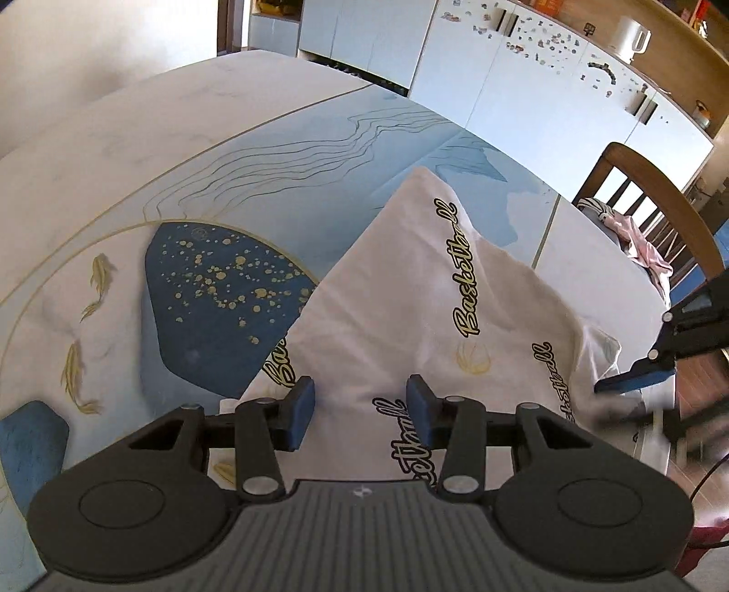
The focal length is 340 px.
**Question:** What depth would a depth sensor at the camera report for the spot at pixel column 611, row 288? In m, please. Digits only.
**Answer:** 0.27

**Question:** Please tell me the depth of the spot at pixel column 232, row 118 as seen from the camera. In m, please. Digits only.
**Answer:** 0.29

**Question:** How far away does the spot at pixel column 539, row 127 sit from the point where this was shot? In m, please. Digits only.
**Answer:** 1.40

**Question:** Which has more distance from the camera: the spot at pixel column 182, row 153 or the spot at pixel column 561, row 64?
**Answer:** spot at pixel column 561, row 64

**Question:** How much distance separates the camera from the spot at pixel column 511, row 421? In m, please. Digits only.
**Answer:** 0.09

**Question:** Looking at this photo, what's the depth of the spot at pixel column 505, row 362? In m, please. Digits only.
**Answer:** 0.18

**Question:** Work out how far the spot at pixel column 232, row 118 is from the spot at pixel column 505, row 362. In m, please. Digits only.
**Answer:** 0.33

